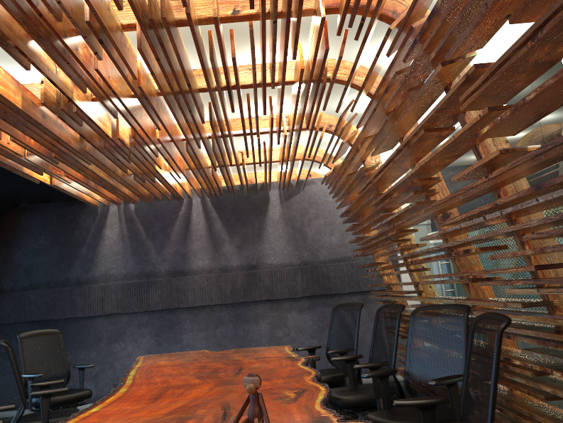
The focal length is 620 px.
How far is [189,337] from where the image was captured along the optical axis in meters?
9.71

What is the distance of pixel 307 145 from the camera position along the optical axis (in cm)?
684

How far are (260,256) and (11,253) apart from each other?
3.89m

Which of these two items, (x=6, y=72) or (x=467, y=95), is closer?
(x=467, y=95)

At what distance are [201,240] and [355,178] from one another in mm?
3893

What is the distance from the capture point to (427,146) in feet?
14.3

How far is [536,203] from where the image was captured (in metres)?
2.85

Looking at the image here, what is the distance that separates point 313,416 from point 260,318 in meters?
6.54

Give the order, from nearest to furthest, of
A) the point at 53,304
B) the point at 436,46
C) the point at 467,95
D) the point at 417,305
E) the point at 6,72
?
the point at 467,95, the point at 436,46, the point at 6,72, the point at 417,305, the point at 53,304

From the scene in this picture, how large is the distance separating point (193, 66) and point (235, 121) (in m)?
1.05

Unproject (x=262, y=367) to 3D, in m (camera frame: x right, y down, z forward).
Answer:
(-0.17, 1.29, 5.51)

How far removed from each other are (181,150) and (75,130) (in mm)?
1412

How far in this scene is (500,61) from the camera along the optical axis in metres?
2.64

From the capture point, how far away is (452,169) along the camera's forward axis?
24.8ft

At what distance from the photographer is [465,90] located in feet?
10.6

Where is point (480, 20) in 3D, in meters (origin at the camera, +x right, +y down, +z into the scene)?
(0.88, -0.83, 2.68)

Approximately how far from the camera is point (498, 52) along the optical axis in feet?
18.1

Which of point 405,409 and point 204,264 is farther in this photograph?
point 204,264

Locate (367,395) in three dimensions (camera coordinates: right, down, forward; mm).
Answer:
(669, 1419, 5203)

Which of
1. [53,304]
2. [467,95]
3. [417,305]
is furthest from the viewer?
[53,304]

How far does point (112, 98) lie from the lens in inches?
182

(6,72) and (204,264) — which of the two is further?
(204,264)

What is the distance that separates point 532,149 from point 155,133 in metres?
4.01
